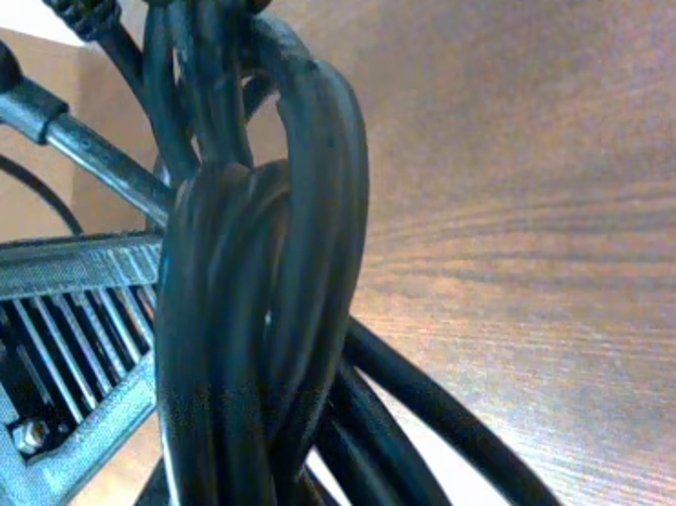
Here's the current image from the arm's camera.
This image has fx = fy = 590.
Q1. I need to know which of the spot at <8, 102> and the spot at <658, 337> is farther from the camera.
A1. The spot at <658, 337>

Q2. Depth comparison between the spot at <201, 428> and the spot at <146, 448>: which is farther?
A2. The spot at <146, 448>

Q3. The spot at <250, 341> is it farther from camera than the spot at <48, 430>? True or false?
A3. False

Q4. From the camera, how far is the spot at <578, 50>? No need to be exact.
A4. About 26 centimeters

